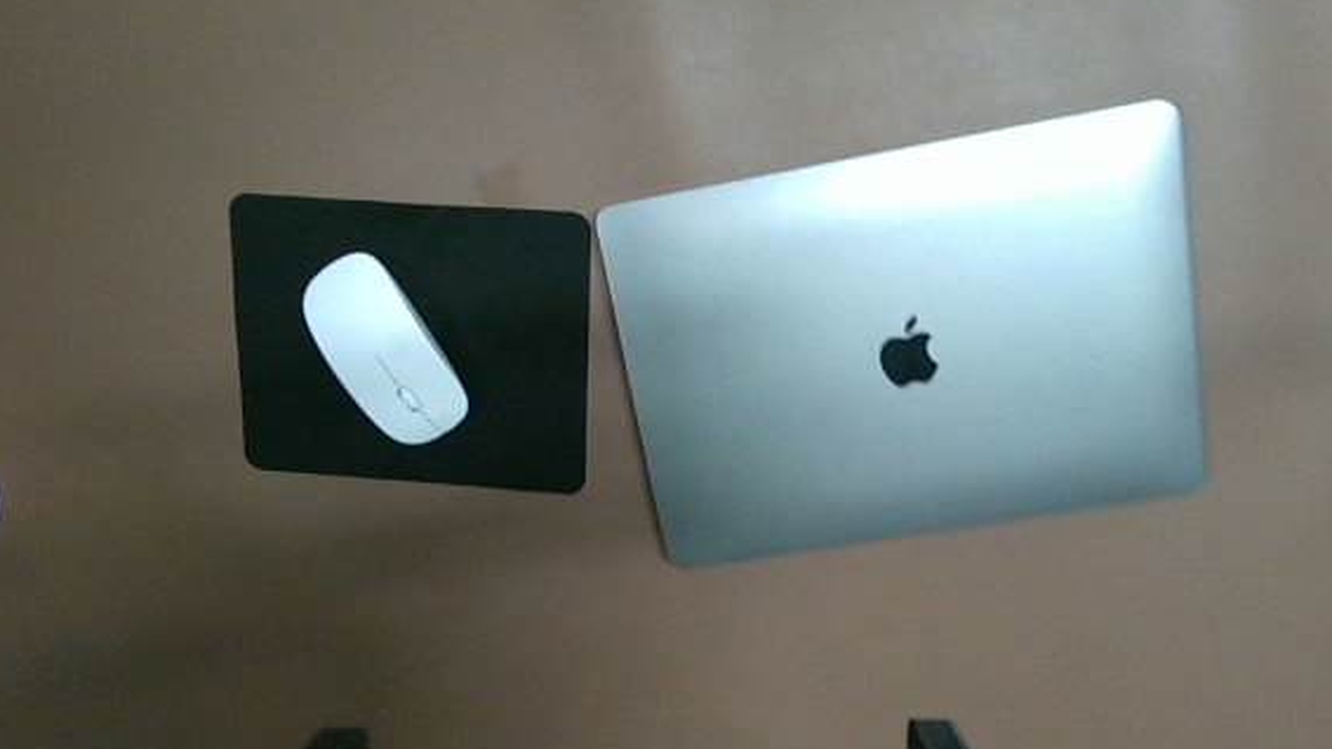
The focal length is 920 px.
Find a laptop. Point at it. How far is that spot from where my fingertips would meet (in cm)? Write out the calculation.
Where the fingertips would meet: at (644, 743), depth ≈ 16.4 cm
Laptop: at (921, 340), depth ≈ 49.0 cm
Forward = object depth - fingertip depth = 49.0 - 16.4 = 32.6 cm
Right of the fingertips ≈ 12.8 cm
Down from the fingertips ≈ -9.4 cm
Total distance = √(forward² + right² + down²) = √(32.6² + 12.8² + (-9.4)²) = 36.3 cm
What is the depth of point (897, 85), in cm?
46.7
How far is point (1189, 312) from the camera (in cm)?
47.6
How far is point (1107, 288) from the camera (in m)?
0.48
